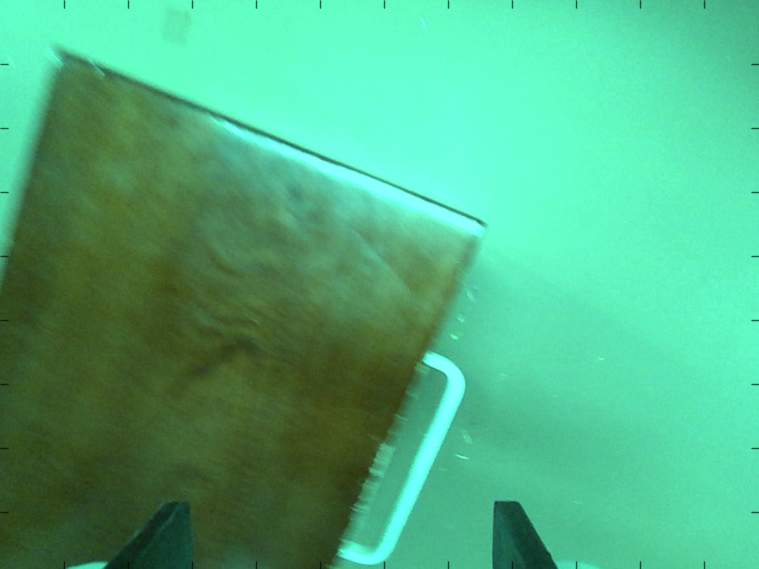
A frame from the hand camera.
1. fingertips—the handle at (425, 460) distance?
370 millimetres
